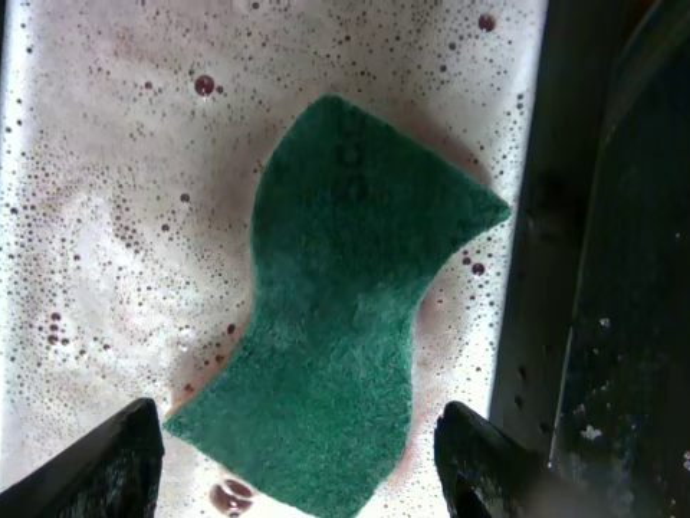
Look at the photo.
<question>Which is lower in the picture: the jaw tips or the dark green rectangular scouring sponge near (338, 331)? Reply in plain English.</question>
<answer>In the picture, the jaw tips appear lower than the dark green rectangular scouring sponge near (338, 331).</answer>
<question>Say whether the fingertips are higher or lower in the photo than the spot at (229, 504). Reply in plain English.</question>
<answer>The fingertips are higher in the photo.</answer>
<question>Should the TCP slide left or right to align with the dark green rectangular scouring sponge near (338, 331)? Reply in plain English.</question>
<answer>From what I can see, right.</answer>
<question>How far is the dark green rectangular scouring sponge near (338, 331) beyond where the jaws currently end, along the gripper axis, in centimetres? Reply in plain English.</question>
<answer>About 4.3 centimeters.</answer>
